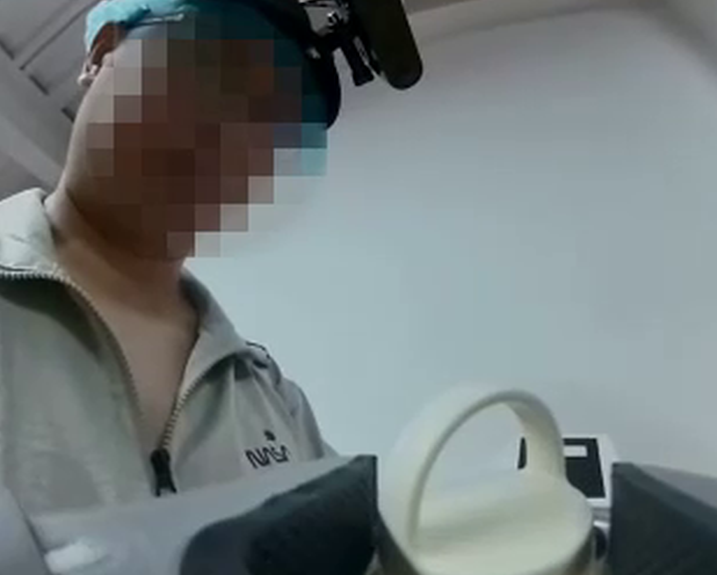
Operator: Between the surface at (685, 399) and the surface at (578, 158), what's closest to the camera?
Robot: The surface at (685, 399) is closer.
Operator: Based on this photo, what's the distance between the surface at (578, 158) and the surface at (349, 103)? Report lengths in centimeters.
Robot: 78.9 centimeters or so.
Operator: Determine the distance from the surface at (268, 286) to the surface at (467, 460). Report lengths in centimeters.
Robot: Straight line: 66.5 centimeters.
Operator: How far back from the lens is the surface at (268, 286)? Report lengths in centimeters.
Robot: It's about 98.5 centimeters away.
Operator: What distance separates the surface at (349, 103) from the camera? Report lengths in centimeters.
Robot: 117.6 centimeters or so.
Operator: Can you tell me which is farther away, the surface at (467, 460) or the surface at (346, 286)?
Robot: I think the surface at (346, 286).
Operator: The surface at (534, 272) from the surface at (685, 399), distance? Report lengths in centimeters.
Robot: It comes to 42.6 centimeters.
